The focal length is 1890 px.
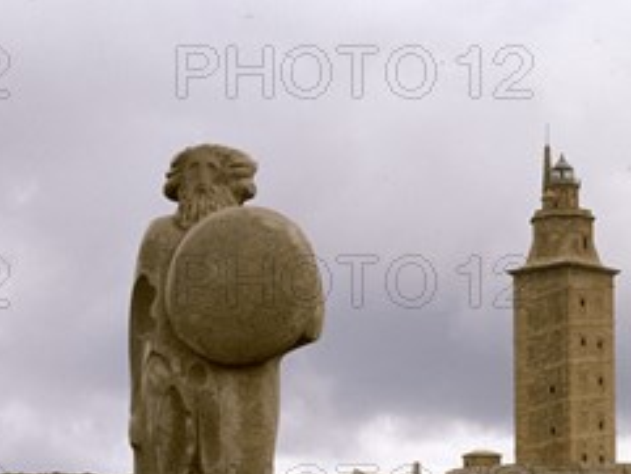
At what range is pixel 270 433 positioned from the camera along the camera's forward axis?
14.5 meters

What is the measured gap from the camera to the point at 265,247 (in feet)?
45.9

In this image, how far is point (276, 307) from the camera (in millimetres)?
13943

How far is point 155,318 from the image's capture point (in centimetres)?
1485

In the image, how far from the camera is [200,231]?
14.2 metres

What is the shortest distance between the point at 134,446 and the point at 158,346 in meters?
0.87

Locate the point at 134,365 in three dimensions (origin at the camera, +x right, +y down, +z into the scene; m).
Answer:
(-1.46, 1.04, 15.31)

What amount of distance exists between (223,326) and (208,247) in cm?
60

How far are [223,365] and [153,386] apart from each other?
630mm

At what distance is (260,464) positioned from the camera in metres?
14.3

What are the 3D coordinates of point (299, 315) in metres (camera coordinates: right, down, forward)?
(-0.12, 0.58, 14.02)

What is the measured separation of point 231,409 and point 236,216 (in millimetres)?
1471

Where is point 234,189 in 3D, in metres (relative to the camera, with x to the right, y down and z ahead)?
(-0.63, -0.37, 14.93)

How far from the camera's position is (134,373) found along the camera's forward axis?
1529cm

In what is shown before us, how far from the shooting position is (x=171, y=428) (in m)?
14.5

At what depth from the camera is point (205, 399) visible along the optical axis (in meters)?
14.3

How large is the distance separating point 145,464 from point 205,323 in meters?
1.45
